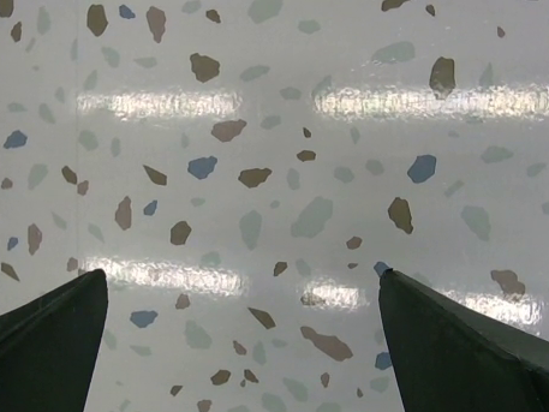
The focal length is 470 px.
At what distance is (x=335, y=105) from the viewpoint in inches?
10.03

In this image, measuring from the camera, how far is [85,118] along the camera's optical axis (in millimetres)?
291

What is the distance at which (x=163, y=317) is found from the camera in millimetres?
286

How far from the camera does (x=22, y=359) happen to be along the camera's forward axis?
8.9cm

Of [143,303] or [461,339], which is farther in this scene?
[143,303]

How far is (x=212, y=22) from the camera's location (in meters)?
0.268

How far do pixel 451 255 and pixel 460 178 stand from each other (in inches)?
1.54

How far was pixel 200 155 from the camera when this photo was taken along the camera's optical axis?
0.274 m

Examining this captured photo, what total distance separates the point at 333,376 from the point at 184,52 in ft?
0.667

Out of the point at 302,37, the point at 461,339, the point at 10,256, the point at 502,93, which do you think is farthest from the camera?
the point at 10,256

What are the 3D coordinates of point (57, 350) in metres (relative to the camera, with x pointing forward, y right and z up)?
(0.106, -0.051, -0.034)

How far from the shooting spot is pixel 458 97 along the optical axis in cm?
24.1

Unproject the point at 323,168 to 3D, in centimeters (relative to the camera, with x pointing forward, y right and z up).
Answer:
(25.8, 2.6, 2.0)

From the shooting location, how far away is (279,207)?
0.265 m

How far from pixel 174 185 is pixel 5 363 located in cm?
20.1

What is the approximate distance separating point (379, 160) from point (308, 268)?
2.74 inches

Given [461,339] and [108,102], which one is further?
[108,102]

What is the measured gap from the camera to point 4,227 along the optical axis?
0.311m

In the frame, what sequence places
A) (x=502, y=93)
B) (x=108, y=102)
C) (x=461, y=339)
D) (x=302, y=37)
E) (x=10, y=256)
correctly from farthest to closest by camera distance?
(x=10, y=256)
(x=108, y=102)
(x=302, y=37)
(x=502, y=93)
(x=461, y=339)

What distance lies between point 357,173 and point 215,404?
0.162m

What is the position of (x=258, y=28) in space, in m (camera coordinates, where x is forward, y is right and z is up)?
(0.262, -0.009, 0.097)

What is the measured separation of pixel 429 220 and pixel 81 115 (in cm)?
21.5

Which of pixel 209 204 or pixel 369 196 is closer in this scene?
pixel 369 196
